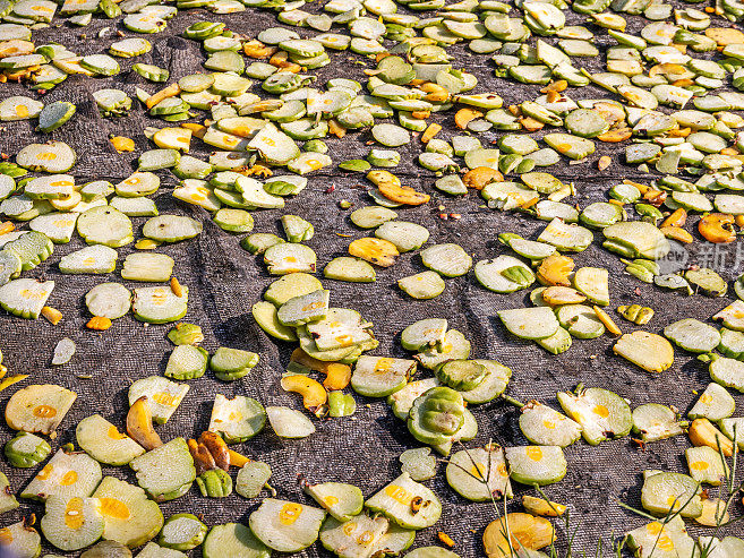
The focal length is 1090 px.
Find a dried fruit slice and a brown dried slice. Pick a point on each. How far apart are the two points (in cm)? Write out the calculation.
Dried fruit slice: at (65, 477), depth ≈ 110.3 cm
Brown dried slice: at (142, 425), depth ≈ 115.7 cm
Gap in the image plane ≈ 7.7 cm
Depth gap = 115.7 - 110.3 = 5.4 cm
Total distance = sqrt(gap in the image plane^2 + depth gap^2) = sqrt(7.7^2 + 5.4^2) = 9.4 cm
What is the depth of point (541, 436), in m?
1.19
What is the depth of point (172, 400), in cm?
118.7
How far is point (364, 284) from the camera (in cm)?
136.1
